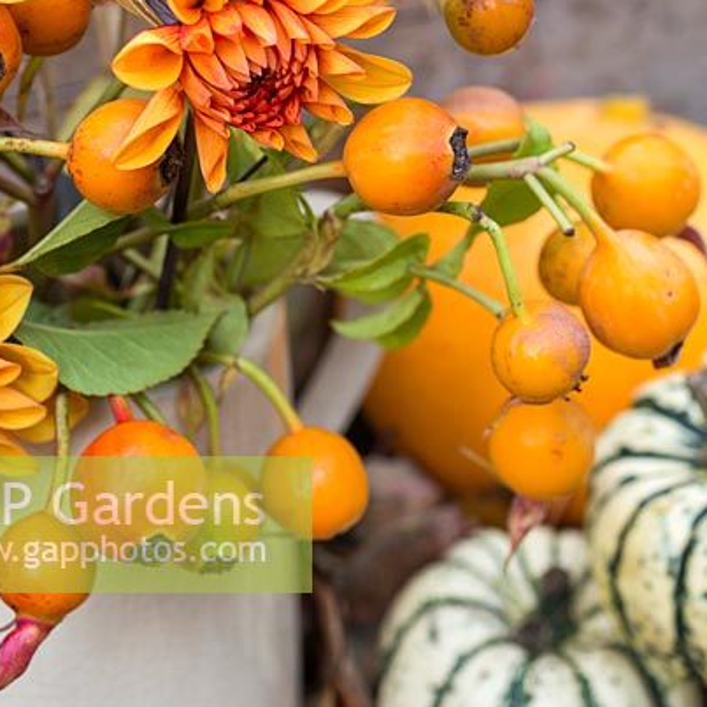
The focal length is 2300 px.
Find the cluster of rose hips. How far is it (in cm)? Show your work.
Pixel: (569, 267)
Opposite edges: (464, 92), (590, 467)
Apparent span = √((590 - 464)² + (467 - 92)²) = 396 px
Actual span ≈ 8.8 cm
Depth = focal length × actual span / apparent span = 2300 × 8.8 / 396 = 51.1 cm
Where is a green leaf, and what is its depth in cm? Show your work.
Pixel: (121, 349)
Opposite edges: (23, 342), (202, 342)
Apparent span = 202 - 23 = 179 px
Actual span ≈ 4.3 cm
Depth = focal length × actual span / apparent span = 2300 × 4.3 / 179 = 55.3 cm
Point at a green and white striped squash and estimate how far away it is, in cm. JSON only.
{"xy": [532, 692], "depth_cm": 71.5}
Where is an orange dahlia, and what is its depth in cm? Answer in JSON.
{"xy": [260, 37], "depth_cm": 47.2}
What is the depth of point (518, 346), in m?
0.506
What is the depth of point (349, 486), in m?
0.545
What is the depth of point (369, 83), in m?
0.503
